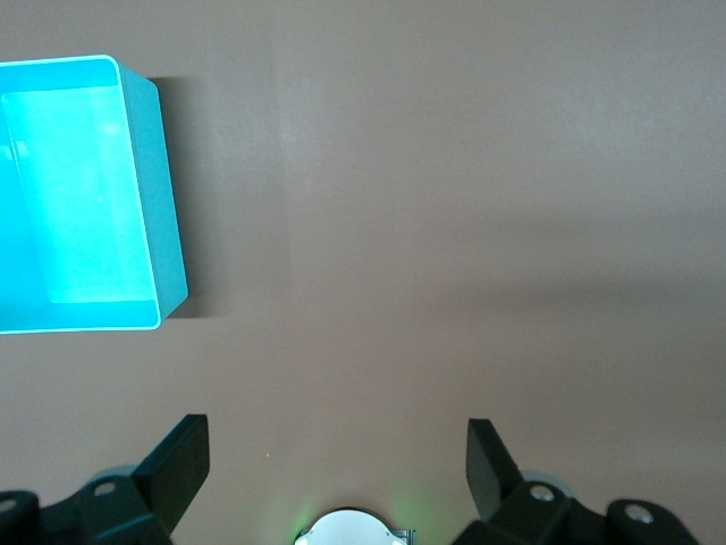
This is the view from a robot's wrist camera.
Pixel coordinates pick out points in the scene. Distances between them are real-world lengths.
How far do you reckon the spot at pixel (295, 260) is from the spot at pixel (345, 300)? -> approx. 0.091 meters
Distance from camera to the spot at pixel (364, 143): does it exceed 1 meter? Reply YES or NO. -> NO
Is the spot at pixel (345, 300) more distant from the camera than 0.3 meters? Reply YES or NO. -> YES
